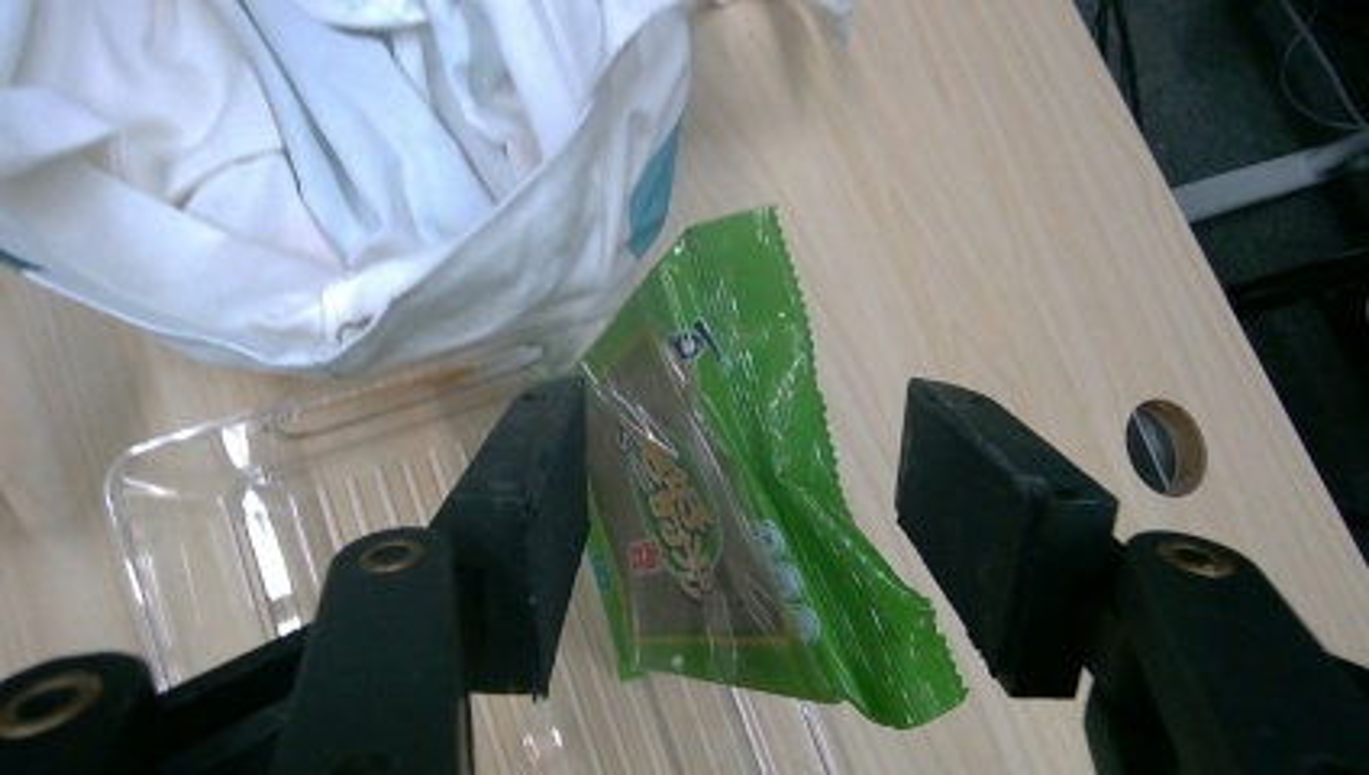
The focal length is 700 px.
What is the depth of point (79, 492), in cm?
24.1
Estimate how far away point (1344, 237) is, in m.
1.250
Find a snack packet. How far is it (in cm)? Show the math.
Pixel: (734, 485)
Opposite edges: (636, 287), (802, 698)
Size in pixels = √((802 − 636)² + (698 − 287)²) = 443 px
True size ≈ 10.5 cm
Depth = focal length × true size ÷ size in pixels = 700 × 10.5 ÷ 443 = 16.6 cm
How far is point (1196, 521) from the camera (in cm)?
34.2
